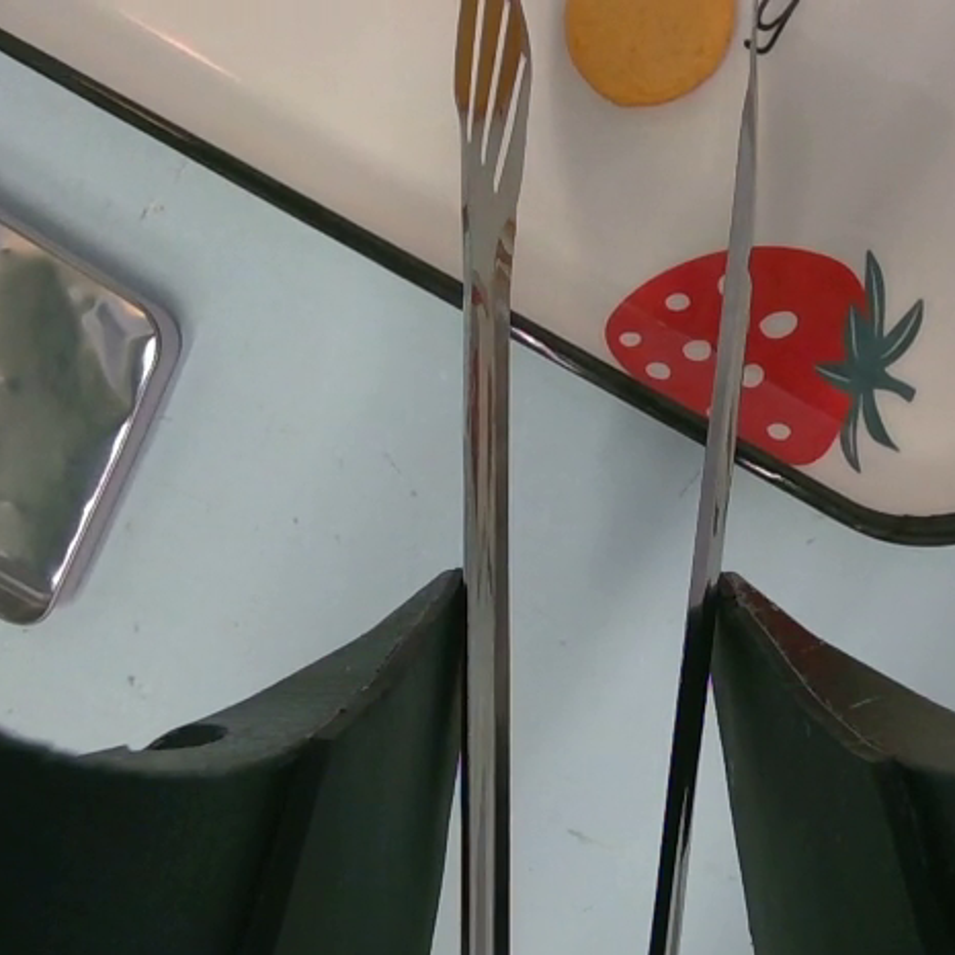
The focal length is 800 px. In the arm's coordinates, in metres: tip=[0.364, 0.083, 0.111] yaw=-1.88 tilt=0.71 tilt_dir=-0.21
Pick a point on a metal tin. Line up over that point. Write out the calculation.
Metal tin: at (50, 359)
Where the gripper would land: (618, 496)
Error right in the image ≈ -0.175 m
Error up in the image ≈ 0.042 m
Image right, in the arm's axes = (cos(yaw), sin(yaw)) = (cos(-1.88), sin(-1.88)) = (-0.304, -0.953)
Image up, in the arm's axes = (-sin(yaw), cos(yaw)) = (0.953, -0.304)
Move = error right × image right + error up × image up = -0.175 × (-0.304, -0.953) + 0.042 × (0.953, -0.304) = (0.093, 0.154) m
New position = tip + move = (0.364, 0.083) + (0.093, 0.154) = (0.457, 0.237) m
Distance to move = √(0.093² + 0.154²) = 0.180 m
Lined up before the move (within 0.02 m)? 0.180 ≥ 0.02, so no
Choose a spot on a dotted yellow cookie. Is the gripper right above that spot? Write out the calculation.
Dotted yellow cookie: at (642, 52)
Where the gripper would land: (618, 496)
Error right in the image ≈ 0.007 m
Error up in the image ≈ 0.119 m
Image right, in the arm's axes = (cos(yaw), sin(yaw)) = (cos(-1.88), sin(-1.88)) = (-0.304, -0.953)
Image up, in the arm's axes = (-sin(yaw), cos(yaw)) = (0.953, -0.304)
Move = error right × image right + error up × image up = 0.007 × (-0.304, -0.953) + 0.119 × (0.953, -0.304) = (0.111, -0.043) m
New position = tip + move = (0.364, 0.083) + (0.111, -0.043) = (0.475, 0.040) m
Distance to move = √(0.111² + (-0.043)²) = 0.119 m
Lined up (within 0.02 m)? 0.119 ≥ 0.02, so no
